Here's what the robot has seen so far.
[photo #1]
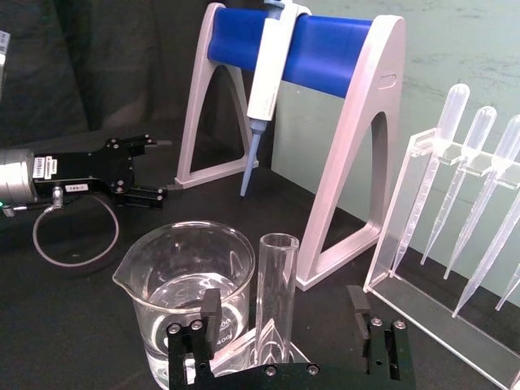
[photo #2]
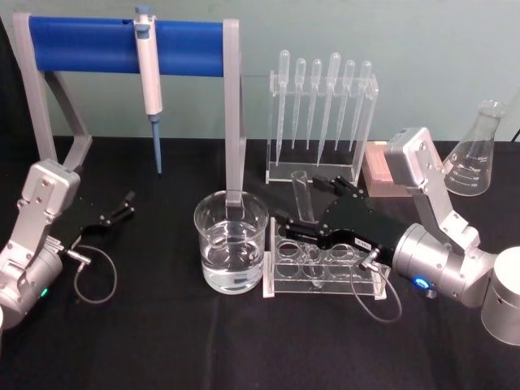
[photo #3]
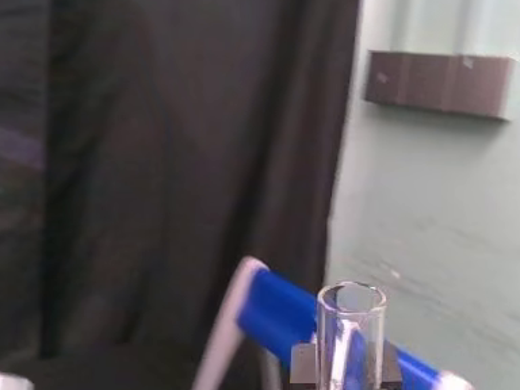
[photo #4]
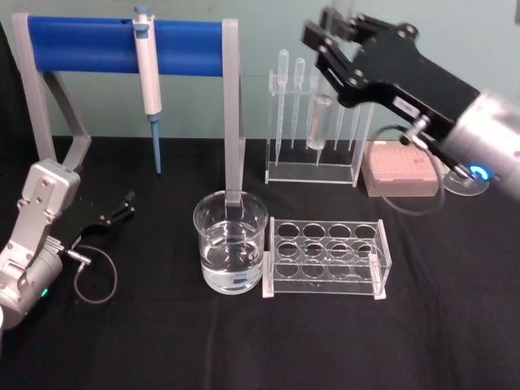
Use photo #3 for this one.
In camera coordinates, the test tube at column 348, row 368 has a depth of 14 centimeters.
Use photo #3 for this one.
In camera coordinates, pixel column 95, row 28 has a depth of 76 centimeters.
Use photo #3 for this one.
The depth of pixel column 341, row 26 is 91 centimeters.
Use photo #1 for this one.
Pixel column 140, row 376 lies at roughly 28 centimeters from the camera.
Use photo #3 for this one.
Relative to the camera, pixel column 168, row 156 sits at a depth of 88 centimeters.
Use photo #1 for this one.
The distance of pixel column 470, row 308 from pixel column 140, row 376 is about 35 centimeters.
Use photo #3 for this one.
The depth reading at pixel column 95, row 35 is 77 centimeters.
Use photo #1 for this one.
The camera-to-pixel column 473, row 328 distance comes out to 33 centimeters.
